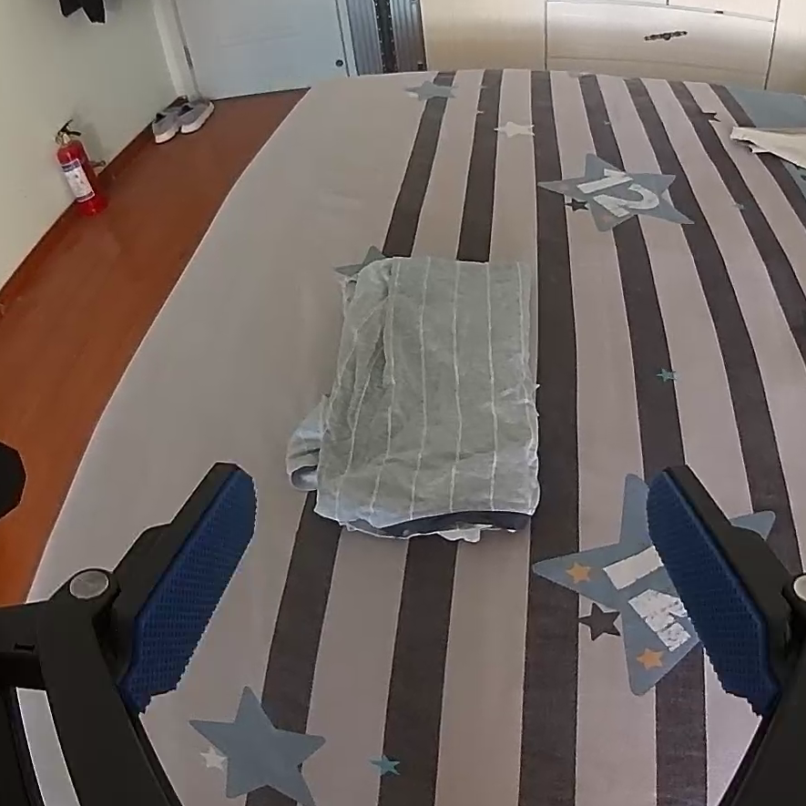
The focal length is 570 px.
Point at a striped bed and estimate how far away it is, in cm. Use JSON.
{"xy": [229, 340], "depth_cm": 63.7}
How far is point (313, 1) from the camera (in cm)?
191.8
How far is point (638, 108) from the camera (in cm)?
98.2
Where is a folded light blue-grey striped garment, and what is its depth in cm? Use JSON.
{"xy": [433, 391], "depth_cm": 52.5}
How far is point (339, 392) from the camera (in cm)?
53.7
